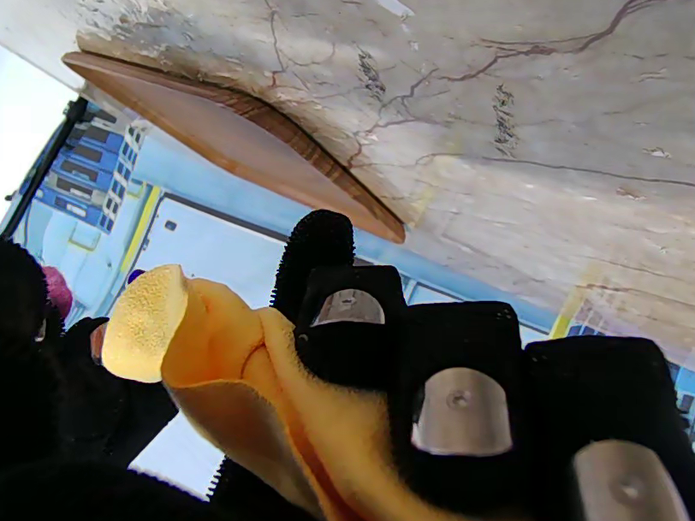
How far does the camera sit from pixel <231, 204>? Roughly 0.789 m.
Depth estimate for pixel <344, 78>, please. Close to 0.192 m.
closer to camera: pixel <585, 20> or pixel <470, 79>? Should be pixel <585, 20>.
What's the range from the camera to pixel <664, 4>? Estimated at 0.085 m.
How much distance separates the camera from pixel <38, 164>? 0.976 m, roughly.
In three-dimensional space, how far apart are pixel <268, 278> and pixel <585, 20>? It's about 0.600 m.
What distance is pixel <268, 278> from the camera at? 0.671 m from the camera.
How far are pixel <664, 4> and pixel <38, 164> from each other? My estimate is 1.129 m.
